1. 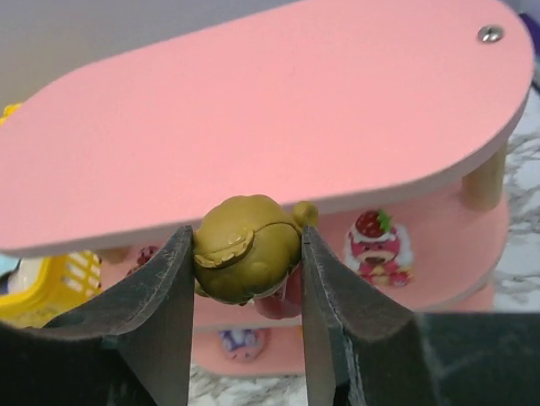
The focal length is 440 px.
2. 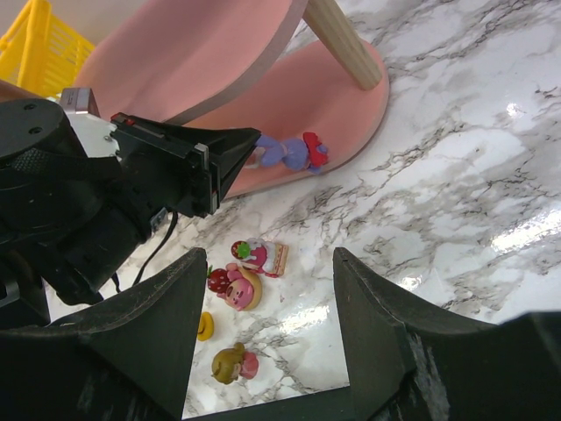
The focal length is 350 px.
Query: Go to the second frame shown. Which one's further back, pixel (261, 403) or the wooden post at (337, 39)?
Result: pixel (261, 403)
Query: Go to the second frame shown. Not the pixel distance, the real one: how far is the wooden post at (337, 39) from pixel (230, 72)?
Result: approx. 10.8 centimeters
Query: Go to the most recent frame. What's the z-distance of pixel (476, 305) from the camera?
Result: approx. 29.9 centimeters
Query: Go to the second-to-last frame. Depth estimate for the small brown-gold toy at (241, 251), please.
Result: approx. 12.5 centimeters
